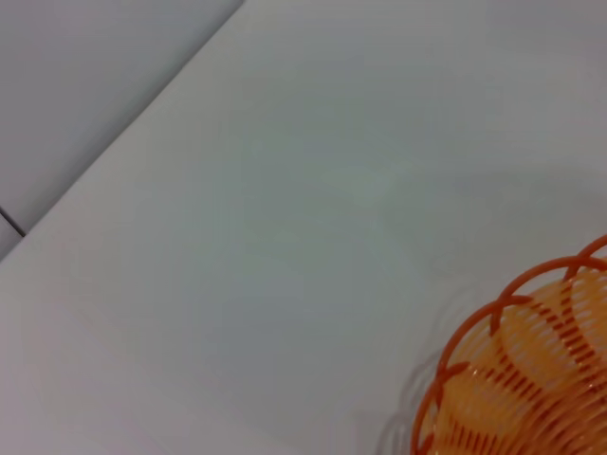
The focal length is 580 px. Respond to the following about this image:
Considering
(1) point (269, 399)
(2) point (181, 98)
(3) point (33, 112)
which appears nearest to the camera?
(1) point (269, 399)

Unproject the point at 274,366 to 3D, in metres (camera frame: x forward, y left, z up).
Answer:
(0.251, 0.010, -0.059)

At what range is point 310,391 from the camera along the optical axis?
0.24m

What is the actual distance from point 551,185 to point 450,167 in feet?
0.16

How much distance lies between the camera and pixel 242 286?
10.96 inches

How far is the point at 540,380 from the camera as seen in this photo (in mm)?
217

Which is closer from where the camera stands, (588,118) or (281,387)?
(281,387)

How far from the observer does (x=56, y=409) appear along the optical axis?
0.840ft

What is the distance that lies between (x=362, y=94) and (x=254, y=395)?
192 mm

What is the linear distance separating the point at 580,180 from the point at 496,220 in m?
0.05

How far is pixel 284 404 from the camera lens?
0.788ft

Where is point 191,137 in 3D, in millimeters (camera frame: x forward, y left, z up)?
(348, 64, 55)

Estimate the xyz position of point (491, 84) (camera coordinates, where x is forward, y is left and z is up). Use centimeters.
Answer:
(33.3, -11.1, 8.3)

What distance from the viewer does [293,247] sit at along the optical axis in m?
0.29

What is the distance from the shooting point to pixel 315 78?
363 mm

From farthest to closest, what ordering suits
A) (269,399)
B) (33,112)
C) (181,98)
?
(181,98), (33,112), (269,399)

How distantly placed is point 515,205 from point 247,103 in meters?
0.17

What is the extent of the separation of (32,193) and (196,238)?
9.9 centimetres

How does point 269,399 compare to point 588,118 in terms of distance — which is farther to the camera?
point 588,118

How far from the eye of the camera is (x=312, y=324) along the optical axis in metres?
0.26

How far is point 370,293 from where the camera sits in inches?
10.43

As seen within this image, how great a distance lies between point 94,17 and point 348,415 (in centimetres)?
24.7

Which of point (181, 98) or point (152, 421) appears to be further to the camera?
point (181, 98)
